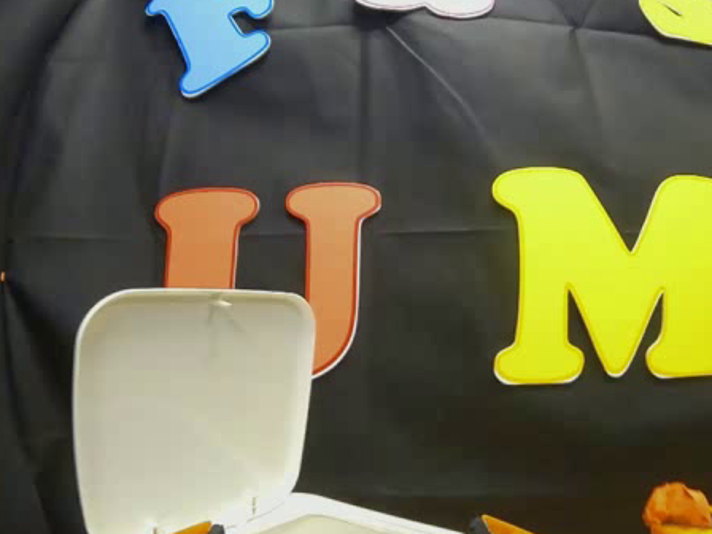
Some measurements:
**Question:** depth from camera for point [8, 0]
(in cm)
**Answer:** 59.7 cm

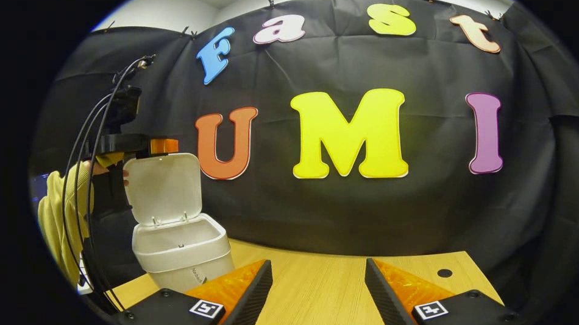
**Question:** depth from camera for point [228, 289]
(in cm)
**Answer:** 9.3 cm

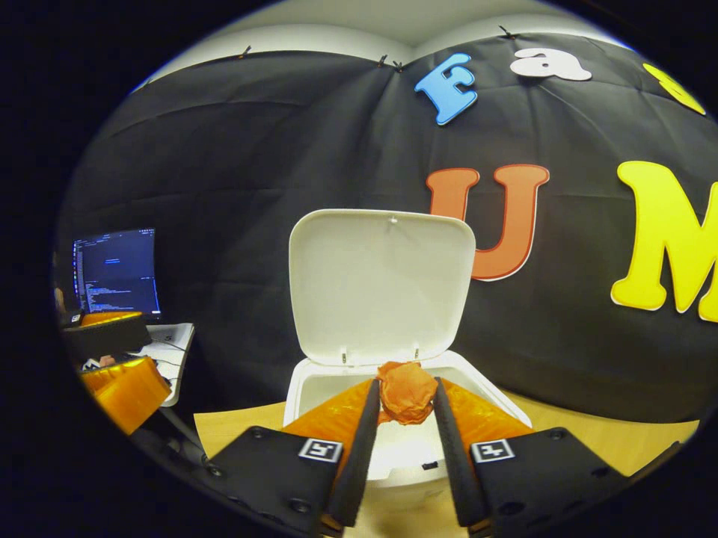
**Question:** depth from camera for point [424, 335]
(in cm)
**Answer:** 27.6 cm

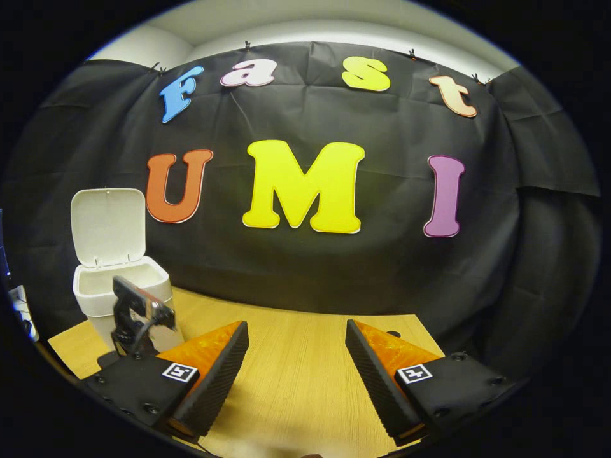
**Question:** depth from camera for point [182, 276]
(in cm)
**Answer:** 67.5 cm

